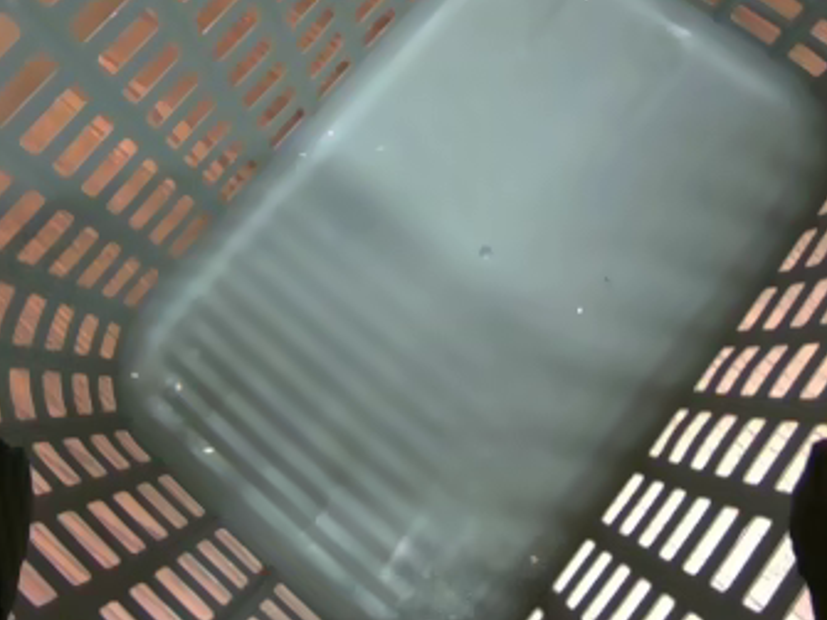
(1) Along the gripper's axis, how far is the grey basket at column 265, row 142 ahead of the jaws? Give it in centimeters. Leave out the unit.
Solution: 25.4
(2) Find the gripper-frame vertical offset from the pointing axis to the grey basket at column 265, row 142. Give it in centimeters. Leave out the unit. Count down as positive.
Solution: 6.3
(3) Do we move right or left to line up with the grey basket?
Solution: left
